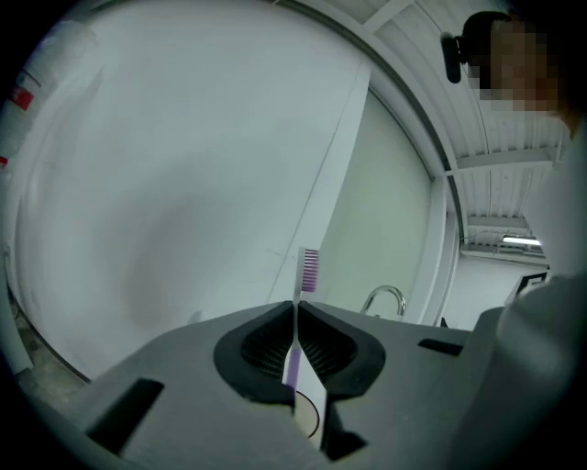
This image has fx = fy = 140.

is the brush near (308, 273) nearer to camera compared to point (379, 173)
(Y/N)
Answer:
Y
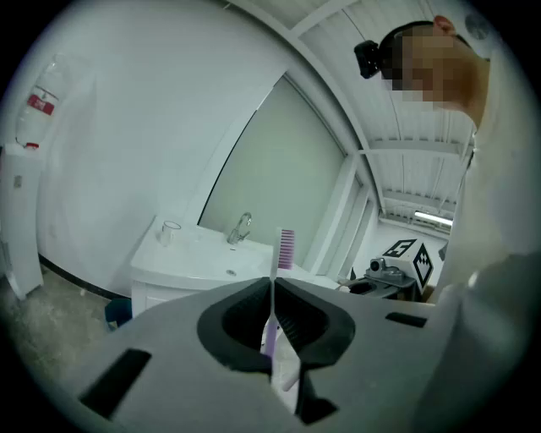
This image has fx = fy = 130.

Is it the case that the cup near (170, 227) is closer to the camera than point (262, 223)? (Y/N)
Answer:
Y
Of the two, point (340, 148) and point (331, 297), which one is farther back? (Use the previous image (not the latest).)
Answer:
Point (331, 297)
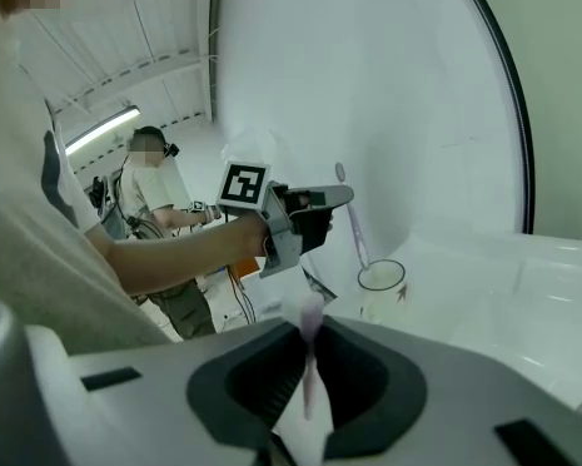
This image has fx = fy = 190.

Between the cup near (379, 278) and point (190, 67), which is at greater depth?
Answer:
Point (190, 67)
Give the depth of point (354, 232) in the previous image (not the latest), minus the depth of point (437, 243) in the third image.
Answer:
2067 millimeters
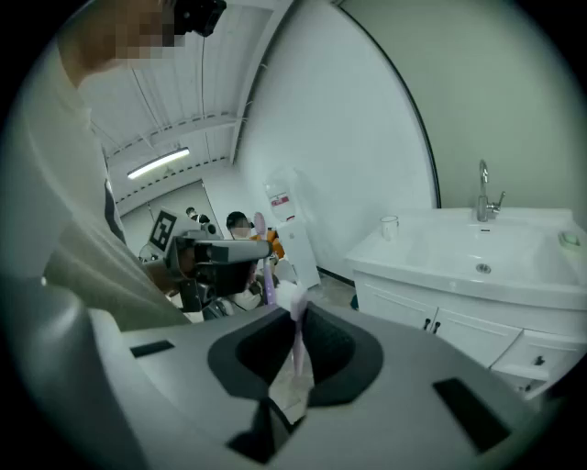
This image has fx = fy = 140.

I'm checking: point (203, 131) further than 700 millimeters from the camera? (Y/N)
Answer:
Y
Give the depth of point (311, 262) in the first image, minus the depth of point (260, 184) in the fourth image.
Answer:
-2391 millimeters
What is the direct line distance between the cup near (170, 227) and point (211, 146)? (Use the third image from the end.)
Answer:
570 millimeters
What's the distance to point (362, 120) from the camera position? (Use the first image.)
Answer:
733 millimeters
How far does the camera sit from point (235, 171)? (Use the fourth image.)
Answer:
3522 millimeters
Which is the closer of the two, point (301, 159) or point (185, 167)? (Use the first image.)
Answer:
Point (185, 167)
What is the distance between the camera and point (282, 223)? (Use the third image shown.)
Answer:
236 millimeters
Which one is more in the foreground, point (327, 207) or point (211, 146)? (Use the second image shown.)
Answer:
Point (211, 146)
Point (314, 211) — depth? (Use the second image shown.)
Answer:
1732 millimeters
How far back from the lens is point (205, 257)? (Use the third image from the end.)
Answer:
593 millimeters
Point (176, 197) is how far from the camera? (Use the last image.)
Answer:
3033 millimeters
